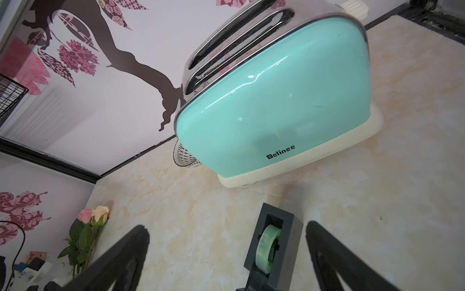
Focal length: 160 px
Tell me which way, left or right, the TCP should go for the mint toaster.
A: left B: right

B

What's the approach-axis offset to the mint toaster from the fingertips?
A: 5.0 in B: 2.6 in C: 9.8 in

A

